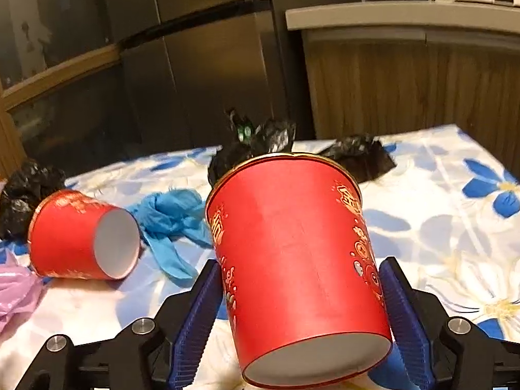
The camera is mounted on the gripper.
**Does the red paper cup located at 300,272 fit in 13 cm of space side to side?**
Yes.

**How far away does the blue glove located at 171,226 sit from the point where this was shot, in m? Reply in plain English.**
The blue glove located at 171,226 is at a depth of 0.231 m.

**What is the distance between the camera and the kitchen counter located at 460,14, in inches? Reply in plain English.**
The estimated depth of the kitchen counter located at 460,14 from the camera is 20.5 in.

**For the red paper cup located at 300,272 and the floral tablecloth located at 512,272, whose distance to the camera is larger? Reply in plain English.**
Comparing the red paper cup located at 300,272 with the floral tablecloth located at 512,272, the object at greater depth is the floral tablecloth.

